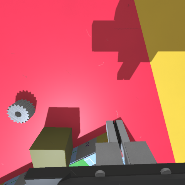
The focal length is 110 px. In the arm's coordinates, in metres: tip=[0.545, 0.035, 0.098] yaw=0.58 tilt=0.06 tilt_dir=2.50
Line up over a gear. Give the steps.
Gear: pixel (22, 108)
Where the gripper would land: (109, 103)
Offset right in the image ~ -0.107 m
Offset up in the image ~ 0.003 m
Image right, in the arm's axes = (cos(yaw), sin(yaw)) = (cos(0.58), sin(0.58)) = (0.836, 0.548)
Image up, in the arm's axes = (-sin(yaw), cos(yaw)) = (-0.548, 0.836)
Move = offset right * image right + offset up * image up = -0.107 * (0.836, 0.548) + 0.003 * (-0.548, 0.836) = (-0.091, -0.056) m
New position = tip + move = (0.545, 0.035) + (-0.091, -0.056) = (0.454, -0.021) m
Length of the move = sqrt((-0.091)**2 + (-0.056)**2) = 0.107 m
Lined up before the move (within 0.02 m)? 0.107 >= 0.02, so no
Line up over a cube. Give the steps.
Cube: pixel (52, 147)
Where the gripper would land: (109, 103)
Offset right in the image ~ -0.068 m
Offset up in the image ~ -0.037 m
Image right, in the arm's axes = (cos(yaw), sin(yaw)) = (cos(0.58), sin(0.58)) = (0.836, 0.548)
Image up, in the arm's axes = (-sin(yaw), cos(yaw)) = (-0.548, 0.836)
Move = offset right * image right + offset up * image up = -0.068 * (0.836, 0.548) + (-0.037) * (-0.548, 0.836) = (-0.037, -0.068) m
New position = tip + move = (0.545, 0.035) + (-0.037, -0.068) = (0.508, -0.033) m
Length of the move = sqrt((-0.037)**2 + (-0.068)**2) = 0.077 m
Lined up before the move (within 0.02 m)? 0.077 >= 0.02, so no
